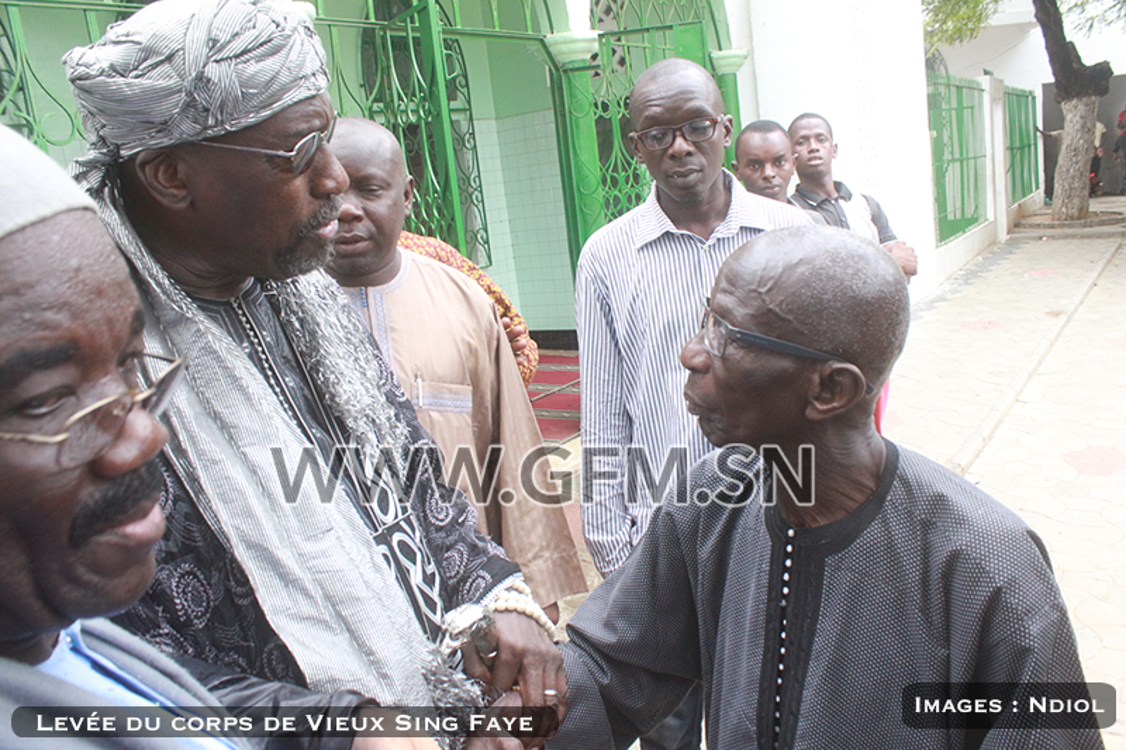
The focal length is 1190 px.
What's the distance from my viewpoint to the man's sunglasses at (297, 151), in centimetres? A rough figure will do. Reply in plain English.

The z-distance from the camera to the man's sunglasses at (297, 151) is 105 centimeters.

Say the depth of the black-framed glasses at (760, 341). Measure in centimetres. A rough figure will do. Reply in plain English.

The estimated depth of the black-framed glasses at (760, 341) from the camera is 109 centimeters.

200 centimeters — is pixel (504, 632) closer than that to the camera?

yes

